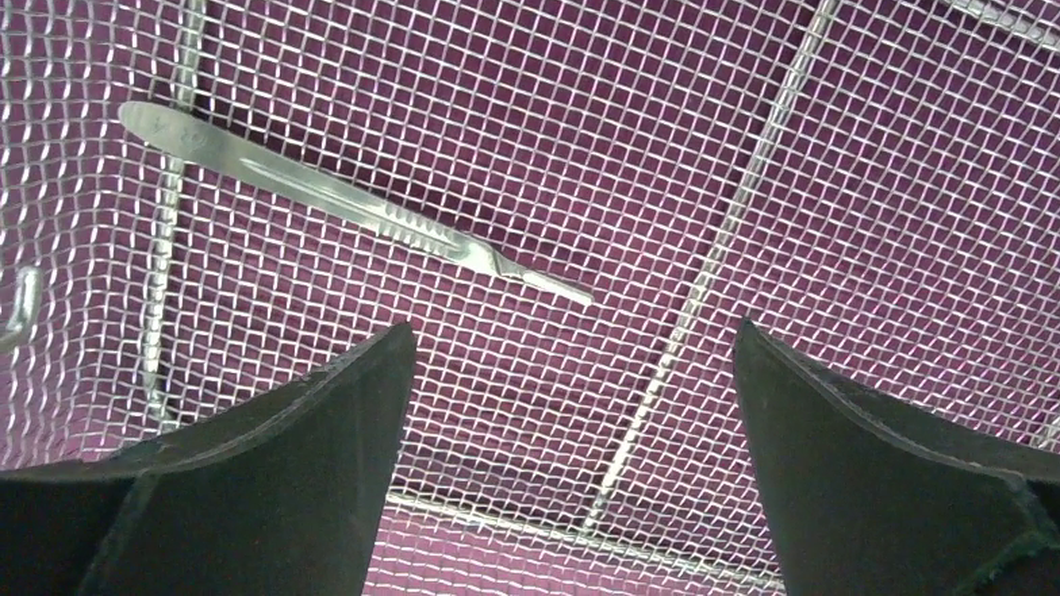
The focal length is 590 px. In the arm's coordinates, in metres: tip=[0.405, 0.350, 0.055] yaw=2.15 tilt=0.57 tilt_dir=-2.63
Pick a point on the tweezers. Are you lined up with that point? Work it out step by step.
Tweezers: at (169, 129)
Spot straight below the gripper: (567, 292)
Error right in the picture ~ -0.108 m
Error up in the picture ~ 0.051 m
Picture right, in the arm's axes = (cos(yaw), sin(yaw)) = (cos(2.15), sin(2.15)) = (-0.547, 0.837)
Picture up, in the arm's axes = (-sin(yaw), cos(yaw)) = (-0.837, -0.547)
Move = error right * picture right + error up * picture up = -0.108 * (-0.547, 0.837) + 0.051 * (-0.837, -0.547) = (0.016, -0.118) m
Target = tip + move = (0.405, 0.350) + (0.016, -0.118) = (0.421, 0.232) m
Length of the move = sqrt(0.016**2 + (-0.118)**2) = 0.119 m
Lined up (within 0.02 m)? 0.119 >= 0.02, so no
